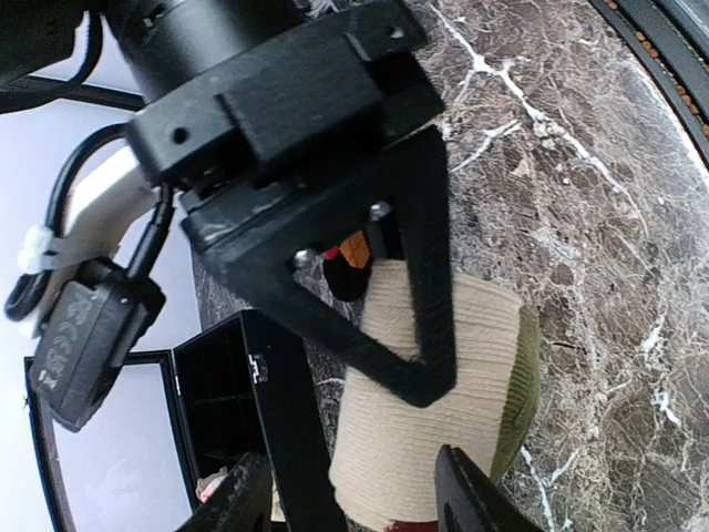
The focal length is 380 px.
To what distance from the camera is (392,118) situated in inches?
3.10

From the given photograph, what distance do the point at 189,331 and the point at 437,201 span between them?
2.112 feet

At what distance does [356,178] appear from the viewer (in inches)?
3.34

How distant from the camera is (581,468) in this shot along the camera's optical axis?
0.21m

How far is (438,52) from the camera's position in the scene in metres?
0.31

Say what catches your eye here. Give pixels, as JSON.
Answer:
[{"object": "roll", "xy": [432, 443]}]

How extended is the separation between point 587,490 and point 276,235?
283 millimetres

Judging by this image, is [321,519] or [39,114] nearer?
[321,519]

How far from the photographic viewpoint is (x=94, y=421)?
45.7 centimetres

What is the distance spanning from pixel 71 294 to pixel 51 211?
0.02m

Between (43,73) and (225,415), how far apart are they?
31.45 inches

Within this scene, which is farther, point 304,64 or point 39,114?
point 39,114

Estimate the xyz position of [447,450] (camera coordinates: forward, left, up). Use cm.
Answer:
(8.6, -2.6, -4.6)

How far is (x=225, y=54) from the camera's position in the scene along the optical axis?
3.05 inches

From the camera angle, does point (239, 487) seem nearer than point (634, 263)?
Yes

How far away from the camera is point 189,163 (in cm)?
6.0

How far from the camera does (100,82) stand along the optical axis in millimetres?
672

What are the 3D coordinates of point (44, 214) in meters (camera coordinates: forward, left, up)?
(0.529, 0.539, 0.095)
